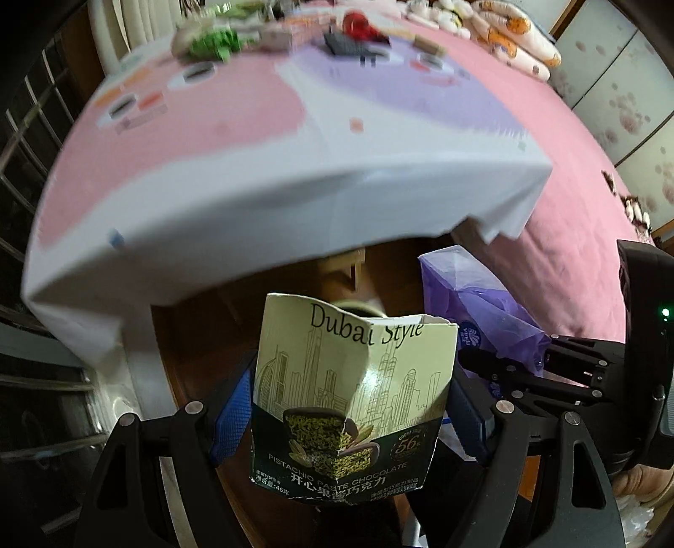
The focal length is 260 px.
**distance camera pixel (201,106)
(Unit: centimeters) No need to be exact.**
20 cm

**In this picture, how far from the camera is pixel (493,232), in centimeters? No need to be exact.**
39 cm

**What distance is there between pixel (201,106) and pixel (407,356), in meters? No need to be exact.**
0.31 m

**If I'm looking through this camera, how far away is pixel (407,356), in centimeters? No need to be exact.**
8 cm

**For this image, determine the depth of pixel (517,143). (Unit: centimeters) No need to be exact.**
28 cm

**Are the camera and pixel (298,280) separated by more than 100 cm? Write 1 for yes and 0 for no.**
0

